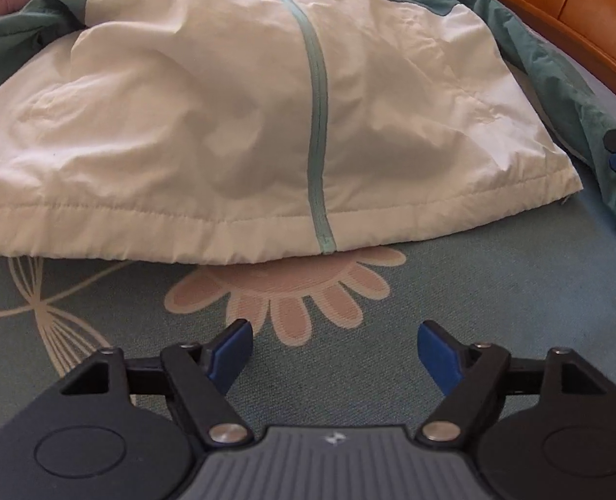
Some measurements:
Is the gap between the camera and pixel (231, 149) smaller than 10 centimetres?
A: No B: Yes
A
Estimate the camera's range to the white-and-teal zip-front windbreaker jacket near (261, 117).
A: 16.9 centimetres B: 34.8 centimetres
A
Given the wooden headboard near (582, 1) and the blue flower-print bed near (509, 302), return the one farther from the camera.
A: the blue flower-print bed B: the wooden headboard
B
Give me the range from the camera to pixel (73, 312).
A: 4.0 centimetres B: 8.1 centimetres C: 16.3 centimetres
C
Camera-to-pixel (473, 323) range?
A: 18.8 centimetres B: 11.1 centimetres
A
